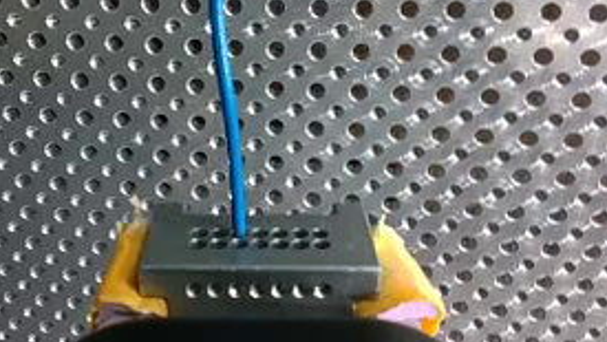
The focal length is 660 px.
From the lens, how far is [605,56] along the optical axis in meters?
0.306

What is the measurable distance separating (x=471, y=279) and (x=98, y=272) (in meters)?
0.209

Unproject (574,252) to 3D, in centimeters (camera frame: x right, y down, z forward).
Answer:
(13.6, 4.1, 35.1)

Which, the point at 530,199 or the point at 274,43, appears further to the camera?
the point at 530,199

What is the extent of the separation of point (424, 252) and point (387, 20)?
12.6 centimetres

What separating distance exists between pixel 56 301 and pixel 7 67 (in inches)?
5.75

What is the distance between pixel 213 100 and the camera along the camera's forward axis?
0.328 metres

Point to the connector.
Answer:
[259, 252]

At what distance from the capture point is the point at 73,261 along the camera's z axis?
378mm

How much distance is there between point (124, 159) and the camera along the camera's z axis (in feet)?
1.140

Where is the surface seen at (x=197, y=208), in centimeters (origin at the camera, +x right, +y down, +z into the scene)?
(-5.7, 2.0, 35.8)

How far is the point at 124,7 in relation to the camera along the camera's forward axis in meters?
0.311

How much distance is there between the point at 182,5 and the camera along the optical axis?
30.9 centimetres

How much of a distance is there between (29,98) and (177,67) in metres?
0.083

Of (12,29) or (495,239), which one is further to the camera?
(495,239)

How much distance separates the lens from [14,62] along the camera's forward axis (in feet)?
1.075

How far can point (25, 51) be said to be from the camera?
324mm

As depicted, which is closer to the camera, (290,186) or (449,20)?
(449,20)
